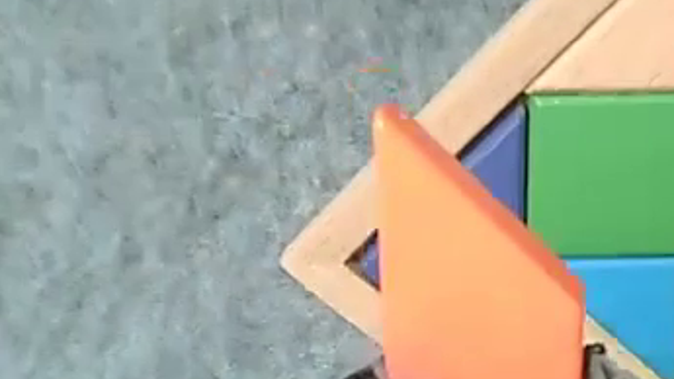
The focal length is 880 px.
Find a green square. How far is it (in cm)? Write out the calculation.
Pixel: (614, 161)
Edge pixels: (620, 94), (620, 254)
Size in pixels = 254 - 94 = 160 px
Physical size: about 3.3 cm
Depth = focal length * physical size / size in pixels = 880 * 3.3 / 160 = 18.1 cm
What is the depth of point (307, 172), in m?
0.185
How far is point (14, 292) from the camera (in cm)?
19.8
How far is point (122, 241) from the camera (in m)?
0.193
